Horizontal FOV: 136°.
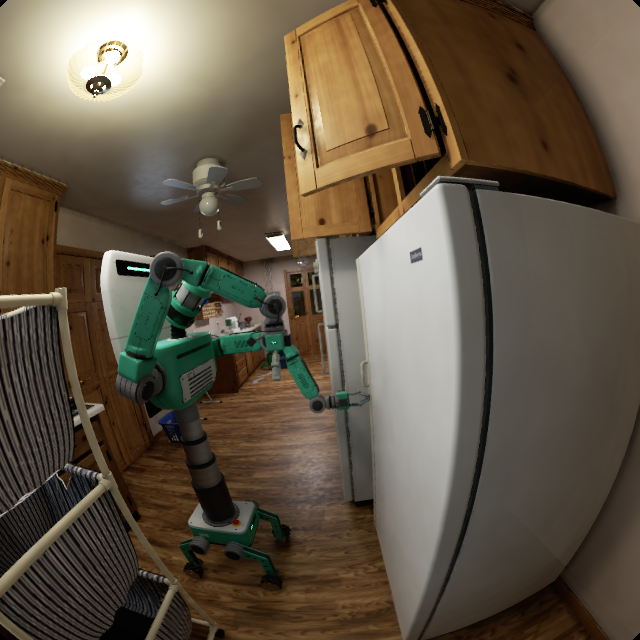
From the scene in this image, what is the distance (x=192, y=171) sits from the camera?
1634 mm

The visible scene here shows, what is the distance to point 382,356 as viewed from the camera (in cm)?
82.0

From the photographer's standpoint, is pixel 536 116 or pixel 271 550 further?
pixel 271 550

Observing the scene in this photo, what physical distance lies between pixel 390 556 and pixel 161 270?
133.7 cm

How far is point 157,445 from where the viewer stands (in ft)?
7.849

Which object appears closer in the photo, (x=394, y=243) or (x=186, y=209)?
(x=394, y=243)

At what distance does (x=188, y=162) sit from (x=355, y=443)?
2112mm

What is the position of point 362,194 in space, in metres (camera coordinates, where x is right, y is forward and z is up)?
(0.194, 1.127, 0.571)

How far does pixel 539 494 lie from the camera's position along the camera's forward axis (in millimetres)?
362

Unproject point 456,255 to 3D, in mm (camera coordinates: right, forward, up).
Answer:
(181, 320, 86)

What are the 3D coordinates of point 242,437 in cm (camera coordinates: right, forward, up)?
(-83.4, 263.1, -126.4)

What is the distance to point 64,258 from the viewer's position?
1.466 meters

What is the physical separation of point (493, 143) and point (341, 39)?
0.543 metres

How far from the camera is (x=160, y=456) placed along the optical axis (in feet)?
7.126

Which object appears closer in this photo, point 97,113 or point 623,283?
point 623,283

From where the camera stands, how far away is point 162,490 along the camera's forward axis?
5.382 feet

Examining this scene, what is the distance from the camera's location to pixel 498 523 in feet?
1.200

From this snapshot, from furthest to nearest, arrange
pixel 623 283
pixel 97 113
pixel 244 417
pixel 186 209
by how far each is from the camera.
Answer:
1. pixel 244 417
2. pixel 186 209
3. pixel 97 113
4. pixel 623 283

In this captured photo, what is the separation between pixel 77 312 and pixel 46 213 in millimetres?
935

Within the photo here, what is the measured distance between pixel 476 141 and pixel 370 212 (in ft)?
2.667

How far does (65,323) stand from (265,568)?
1.308 m

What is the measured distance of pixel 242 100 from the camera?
3.296ft

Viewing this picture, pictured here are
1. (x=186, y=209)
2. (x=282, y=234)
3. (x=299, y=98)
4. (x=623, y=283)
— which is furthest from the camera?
(x=282, y=234)
